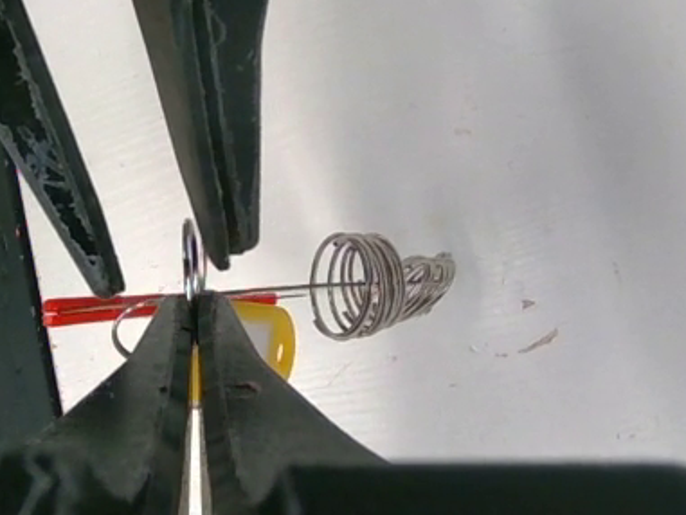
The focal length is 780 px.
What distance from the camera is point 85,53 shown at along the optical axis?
0.399 m

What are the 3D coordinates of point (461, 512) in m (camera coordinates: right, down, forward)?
(0.005, 0.010, 0.033)

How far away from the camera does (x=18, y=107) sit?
0.092 metres

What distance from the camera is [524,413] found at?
0.344m

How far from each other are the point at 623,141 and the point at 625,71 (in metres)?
0.029

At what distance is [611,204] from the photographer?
0.341m

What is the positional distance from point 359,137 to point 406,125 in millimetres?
22

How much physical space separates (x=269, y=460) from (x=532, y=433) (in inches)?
11.27

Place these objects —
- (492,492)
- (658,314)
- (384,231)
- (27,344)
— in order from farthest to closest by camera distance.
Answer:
(27,344)
(384,231)
(658,314)
(492,492)

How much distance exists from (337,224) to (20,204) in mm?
177

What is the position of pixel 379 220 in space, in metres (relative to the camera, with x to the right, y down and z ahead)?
(0.015, -0.017, 0.360)

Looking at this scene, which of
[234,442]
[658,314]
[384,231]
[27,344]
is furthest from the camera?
[27,344]

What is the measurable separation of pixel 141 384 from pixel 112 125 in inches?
12.77

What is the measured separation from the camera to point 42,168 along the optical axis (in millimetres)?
99

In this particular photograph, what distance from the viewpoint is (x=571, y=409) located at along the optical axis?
0.341m

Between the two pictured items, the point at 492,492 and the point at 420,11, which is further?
the point at 420,11

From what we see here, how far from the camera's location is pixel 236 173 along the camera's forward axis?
114 millimetres

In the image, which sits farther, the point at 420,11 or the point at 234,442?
the point at 420,11

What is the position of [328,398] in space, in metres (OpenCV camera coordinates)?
(-0.008, 0.064, 0.362)

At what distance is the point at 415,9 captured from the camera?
1.186ft

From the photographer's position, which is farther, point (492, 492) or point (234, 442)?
point (234, 442)

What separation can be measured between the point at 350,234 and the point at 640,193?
11.7cm

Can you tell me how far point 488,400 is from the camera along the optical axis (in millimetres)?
347
